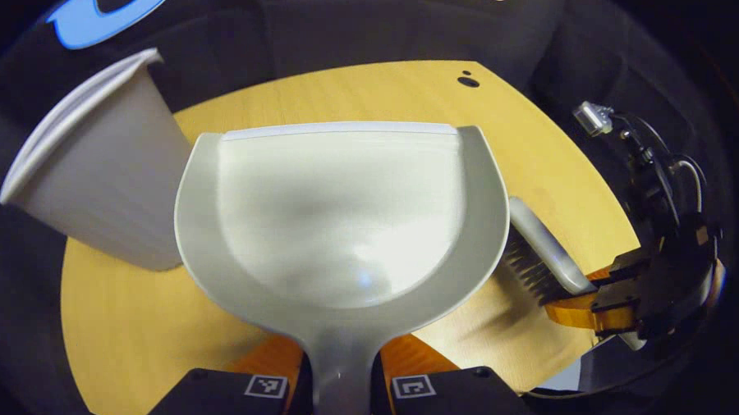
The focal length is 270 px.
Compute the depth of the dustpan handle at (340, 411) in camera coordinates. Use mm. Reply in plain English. From the viewpoint of this photo, the dustpan handle at (340, 411) is 73 millimetres away.
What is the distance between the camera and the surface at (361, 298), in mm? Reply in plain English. From the lens, the surface at (361, 298) is about 131 millimetres away.
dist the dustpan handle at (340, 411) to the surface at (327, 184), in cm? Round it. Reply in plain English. distance from the dustpan handle at (340, 411) to the surface at (327, 184) is roughly 13 centimetres
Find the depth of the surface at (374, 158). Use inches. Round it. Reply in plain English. From the lens, the surface at (374, 158) is about 6 inches away.
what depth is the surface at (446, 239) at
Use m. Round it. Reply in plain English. The surface at (446, 239) lies at roughly 0.15 metres from the camera.
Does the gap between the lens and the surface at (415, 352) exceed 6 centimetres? Yes
